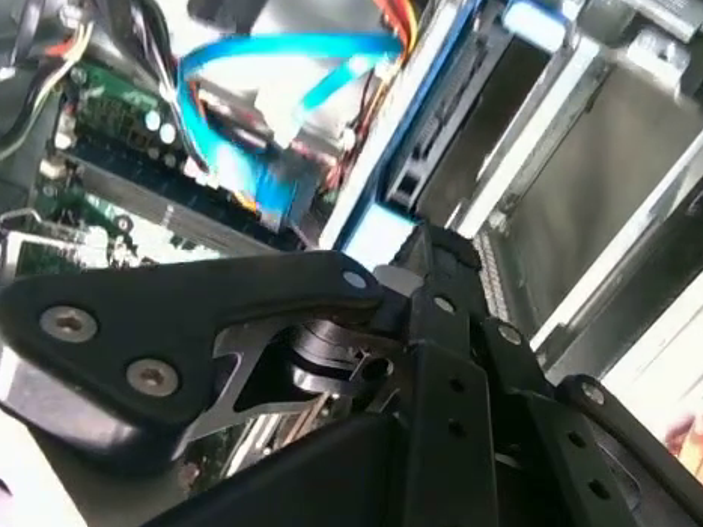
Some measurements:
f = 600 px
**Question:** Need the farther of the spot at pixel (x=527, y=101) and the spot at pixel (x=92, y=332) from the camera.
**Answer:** The spot at pixel (x=527, y=101)

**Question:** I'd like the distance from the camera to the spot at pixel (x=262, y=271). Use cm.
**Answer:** About 10.3 cm

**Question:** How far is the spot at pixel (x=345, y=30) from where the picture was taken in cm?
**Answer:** About 31.8 cm

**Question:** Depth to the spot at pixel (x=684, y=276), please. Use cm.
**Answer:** About 17.4 cm

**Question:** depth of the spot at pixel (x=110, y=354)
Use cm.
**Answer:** About 7.4 cm

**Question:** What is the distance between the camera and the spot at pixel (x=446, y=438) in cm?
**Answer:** About 7.8 cm

